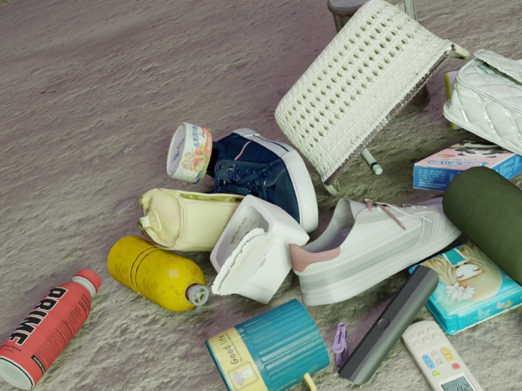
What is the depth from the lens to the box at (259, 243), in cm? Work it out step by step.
Edge pixels: (274, 204), (219, 295)
Actual span across the line of sight ≈ 12.5 cm
Apparent span = √((274 − 219)² + (295 − 204)²) = 106 px
Focal length ≈ 660 px
Depth = focal length × actual span / apparent span = 660 × 12.5 / 106 = 77.8 cm
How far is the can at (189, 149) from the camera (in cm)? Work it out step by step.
Edge pixels: (195, 124), (182, 181)
Actual span across the line of sight ≈ 8.7 cm
Apparent span = √((195 − 182)² + (181 − 124)²) = 58 px
Depth = focal length × actual span / apparent span = 660 × 8.7 / 58 = 99.0 cm
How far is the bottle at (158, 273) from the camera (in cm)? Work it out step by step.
Edge pixels: (110, 250), (208, 299)
Actual span across the line of sight ≈ 14.2 cm
Apparent span = √((208 − 110)² + (299 − 250)²) = 110 px
Depth = focal length × actual span / apparent span = 660 × 14.2 / 110 = 85.2 cm
